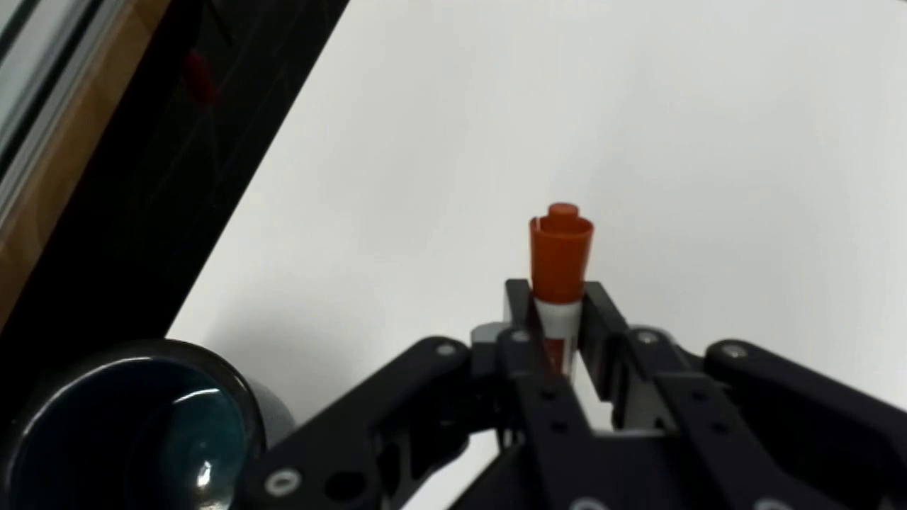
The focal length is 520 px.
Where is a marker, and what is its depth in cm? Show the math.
Position in the image: (558, 231)
Endpoints: (532, 284), (583, 291)
Span in the image = sqrt((583 - 532)^2 + (291 - 284)^2) = 51 px
True span: about 1.6 cm
Depth = focal length * true span / span in the image = 520 * 1.6 / 51 = 16.3 cm
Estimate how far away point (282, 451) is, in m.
0.089
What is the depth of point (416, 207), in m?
0.359
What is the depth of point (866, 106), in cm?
43.3
